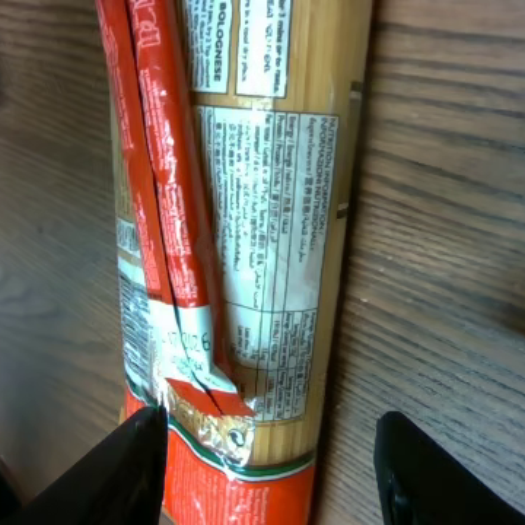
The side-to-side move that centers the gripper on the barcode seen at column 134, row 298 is 4.7 centimetres left.
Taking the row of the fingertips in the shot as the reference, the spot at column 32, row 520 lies below it.
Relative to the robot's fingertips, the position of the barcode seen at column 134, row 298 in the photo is higher.
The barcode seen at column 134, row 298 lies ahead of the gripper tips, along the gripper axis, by 6.6 centimetres.
